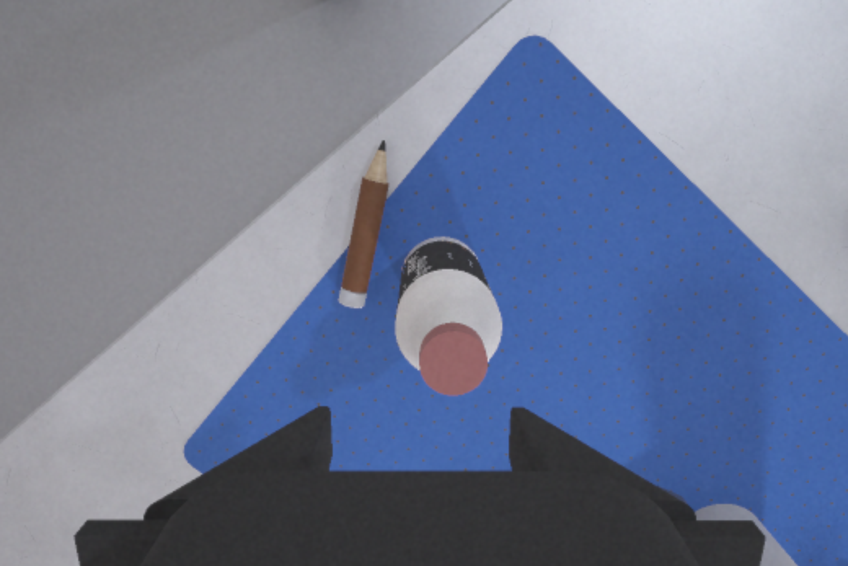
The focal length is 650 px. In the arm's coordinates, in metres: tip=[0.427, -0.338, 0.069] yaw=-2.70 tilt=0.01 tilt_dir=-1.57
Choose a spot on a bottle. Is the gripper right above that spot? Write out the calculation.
Bottle: at (447, 315)
Where the gripper would land: (419, 290)
Error right in the image ≈ 0.013 m
Error up in the image ≈ -0.005 m
Image right, in the arm's axes = (cos(yaw), sin(yaw)) = (cos(-2.70), sin(-2.70)) = (-0.904, -0.427)
Image up, in the arm's axes = (-sin(yaw), cos(yaw)) = (0.427, -0.904)
Move = error right × image right + error up × image up = 0.013 × (-0.904, -0.427) + (-0.005) × (0.427, -0.904) = (-0.014, -0.001) m
New position = tip + move = (0.427, -0.338) + (-0.014, -0.001) = (0.413, -0.339) m
Length of the move = √((-0.014)² + (-0.001)²) = 0.014 m
Lined up (within 0.02 m)? 0.014 < 0.02, so yes
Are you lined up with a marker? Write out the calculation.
Marker: at (366, 232)
Where the gripper would land: (419, 290)
Error right in the image ≈ -0.034 m
Error up in the image ≈ 0.013 m
Image right, in the arm's axes = (cos(yaw), sin(yaw)) = (cos(-2.70), sin(-2.70)) = (-0.904, -0.427)
Image up, in the arm's axes = (-sin(yaw), cos(yaw)) = (0.427, -0.904)
Move = error right × image right + error up × image up = -0.034 × (-0.904, -0.427) + 0.013 × (0.427, -0.904) = (0.036, 0.003) m
New position = tip + move = (0.427, -0.338) + (0.036, 0.003) = (0.463, -0.335) m
Length of the move = √(0.036² + 0.003²) = 0.036 m
Lined up (within 0.02 m)? 0.036 ≥ 0.02, so no
